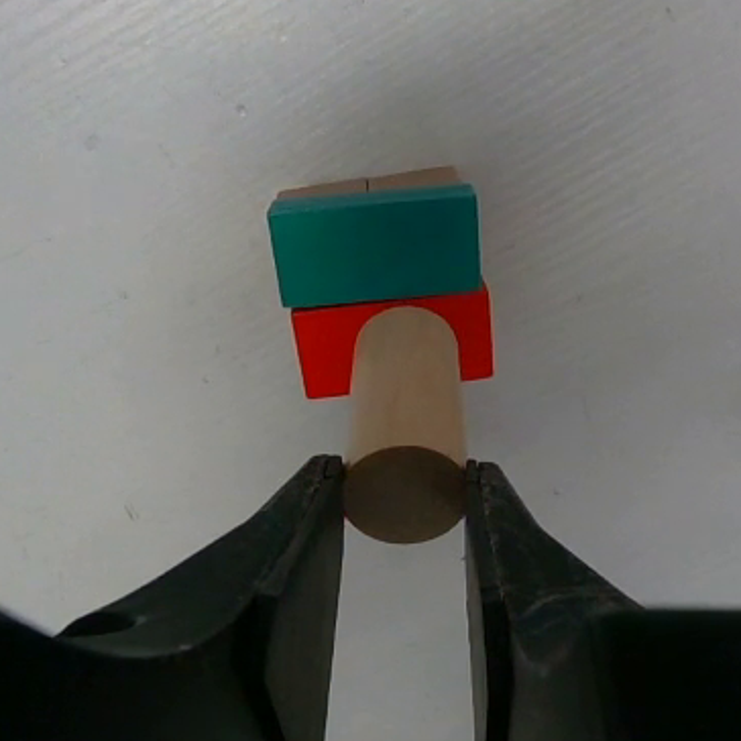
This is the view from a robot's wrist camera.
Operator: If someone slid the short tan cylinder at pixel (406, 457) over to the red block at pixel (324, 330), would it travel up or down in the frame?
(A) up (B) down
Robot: (A) up
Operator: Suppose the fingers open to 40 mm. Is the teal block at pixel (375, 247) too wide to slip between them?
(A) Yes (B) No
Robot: (B) No
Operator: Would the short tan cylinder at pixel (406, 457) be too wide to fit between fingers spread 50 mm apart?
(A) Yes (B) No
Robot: (B) No
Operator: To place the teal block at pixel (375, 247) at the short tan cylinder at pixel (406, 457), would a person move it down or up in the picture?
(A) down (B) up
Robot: (A) down
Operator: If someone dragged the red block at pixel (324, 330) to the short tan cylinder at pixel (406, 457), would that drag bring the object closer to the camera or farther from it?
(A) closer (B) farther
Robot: (A) closer
